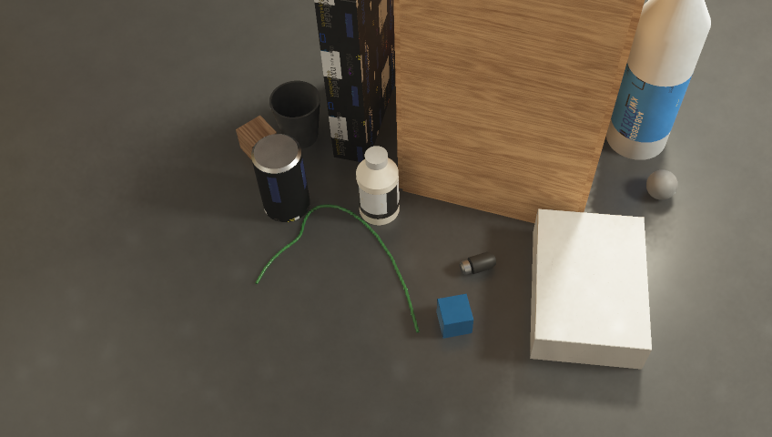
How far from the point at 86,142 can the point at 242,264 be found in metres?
0.34

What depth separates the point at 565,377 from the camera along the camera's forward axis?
1066 millimetres

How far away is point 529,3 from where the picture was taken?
0.89 m

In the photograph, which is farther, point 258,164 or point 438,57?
point 258,164

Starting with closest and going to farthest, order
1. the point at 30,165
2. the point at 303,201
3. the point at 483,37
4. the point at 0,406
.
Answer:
the point at 483,37 → the point at 0,406 → the point at 303,201 → the point at 30,165

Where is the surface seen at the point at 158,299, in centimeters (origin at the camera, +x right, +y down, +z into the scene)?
(-30.2, 10.7, 114.5)

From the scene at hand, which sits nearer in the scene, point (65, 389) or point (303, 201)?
point (65, 389)

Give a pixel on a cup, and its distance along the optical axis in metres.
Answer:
(296, 106), 1.281 metres

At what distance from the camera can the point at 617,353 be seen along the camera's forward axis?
3.417 ft

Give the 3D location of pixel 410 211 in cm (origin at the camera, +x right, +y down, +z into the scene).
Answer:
(3.4, -1.0, 121.3)

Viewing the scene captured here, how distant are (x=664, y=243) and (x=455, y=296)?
30.8 cm

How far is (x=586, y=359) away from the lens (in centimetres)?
106.4

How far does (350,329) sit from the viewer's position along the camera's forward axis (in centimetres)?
111.2

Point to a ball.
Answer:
(662,185)

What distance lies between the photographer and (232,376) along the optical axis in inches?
42.49

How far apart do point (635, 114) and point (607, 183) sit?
4.27 inches

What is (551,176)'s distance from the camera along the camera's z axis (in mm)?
1101

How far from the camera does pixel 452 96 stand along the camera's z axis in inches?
40.86

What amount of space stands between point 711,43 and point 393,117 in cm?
53.1
